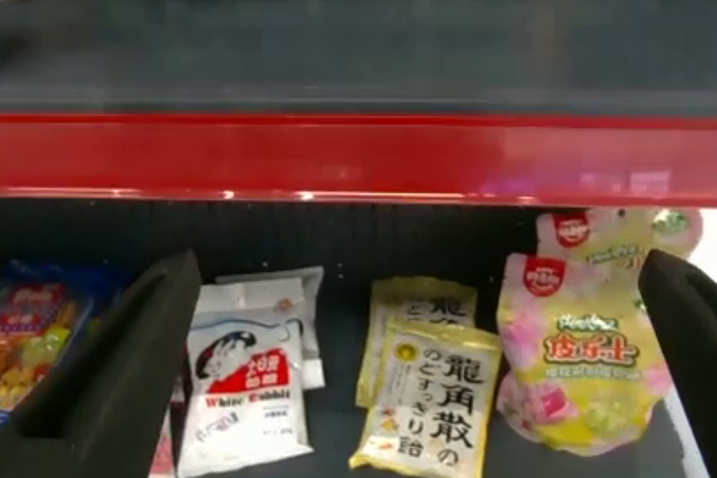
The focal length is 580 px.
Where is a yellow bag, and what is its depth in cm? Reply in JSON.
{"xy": [422, 441], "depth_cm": 58.7}
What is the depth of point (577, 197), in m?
0.26
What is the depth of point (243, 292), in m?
0.68
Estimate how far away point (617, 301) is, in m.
0.50
